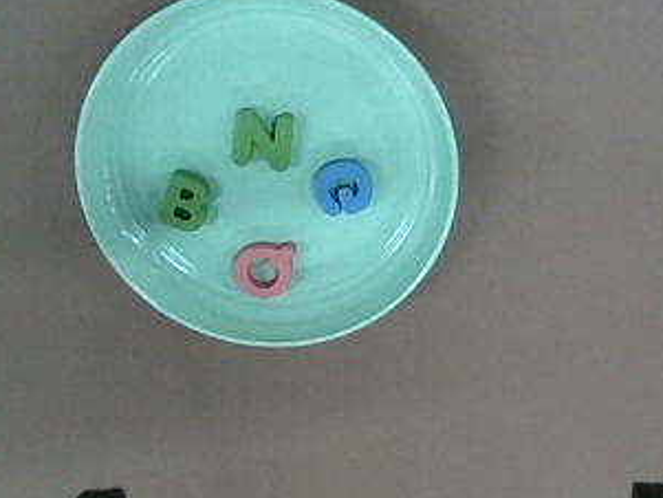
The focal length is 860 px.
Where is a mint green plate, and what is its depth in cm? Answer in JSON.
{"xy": [278, 49], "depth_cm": 44.2}
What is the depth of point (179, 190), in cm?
45.9
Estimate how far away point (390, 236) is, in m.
0.478
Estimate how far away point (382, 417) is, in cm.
52.4
